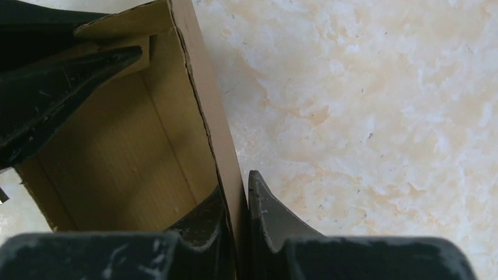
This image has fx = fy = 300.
Q1. What distance along the pointing axis separates the jaws from the box located at (136, 159)? (Unit: cm) No need to be exact.
A1. about 5 cm

Q2. Which way is the box located at (136, 159) from the gripper, left or right?
A2. left

